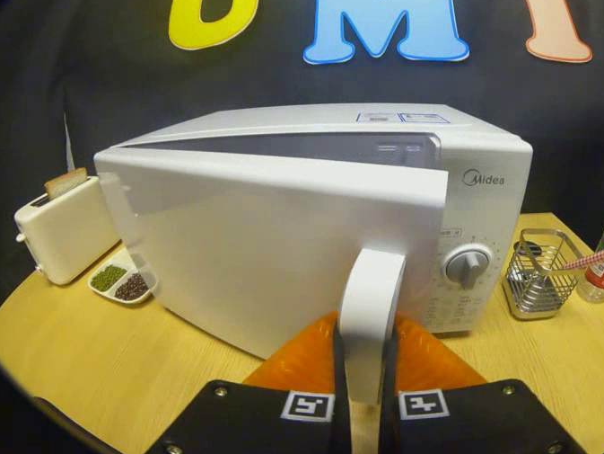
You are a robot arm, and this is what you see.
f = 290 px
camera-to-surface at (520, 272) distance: 0.29 metres
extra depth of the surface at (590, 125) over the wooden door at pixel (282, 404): wooden door not visible
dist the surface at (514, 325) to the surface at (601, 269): 0.15 metres
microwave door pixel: (258, 243)
